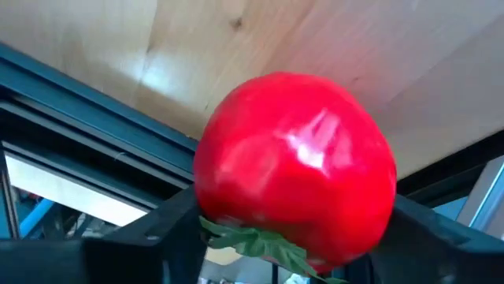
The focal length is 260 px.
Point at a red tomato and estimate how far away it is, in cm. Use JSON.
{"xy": [295, 166], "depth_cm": 6.6}
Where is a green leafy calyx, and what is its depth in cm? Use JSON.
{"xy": [260, 244], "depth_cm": 7.2}
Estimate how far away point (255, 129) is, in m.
0.07
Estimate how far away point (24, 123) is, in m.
0.14
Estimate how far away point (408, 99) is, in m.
0.11
